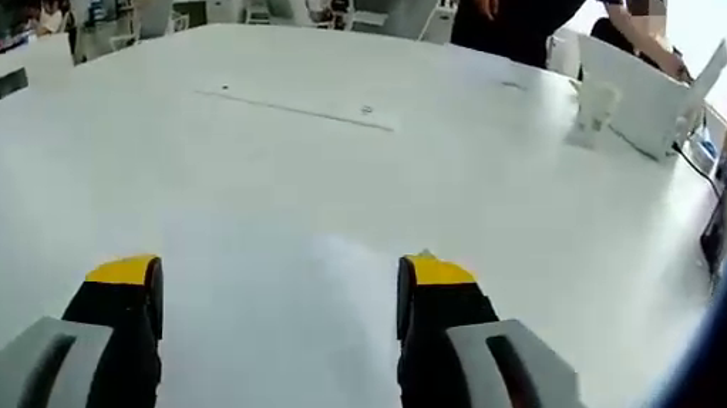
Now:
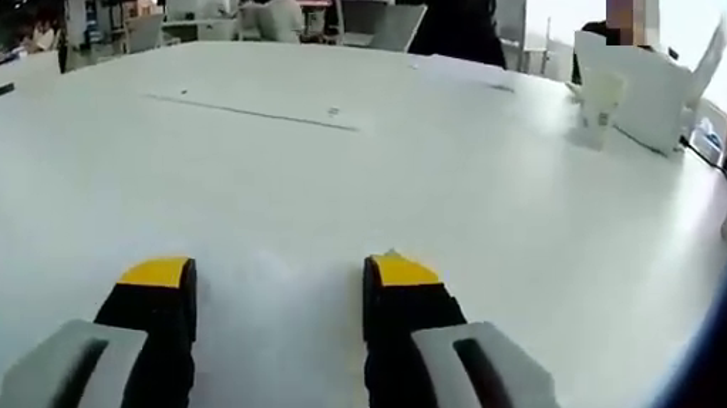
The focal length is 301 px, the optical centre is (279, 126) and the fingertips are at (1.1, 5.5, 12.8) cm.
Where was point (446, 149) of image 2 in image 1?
[463, 151]
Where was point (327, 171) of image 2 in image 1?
[362, 173]
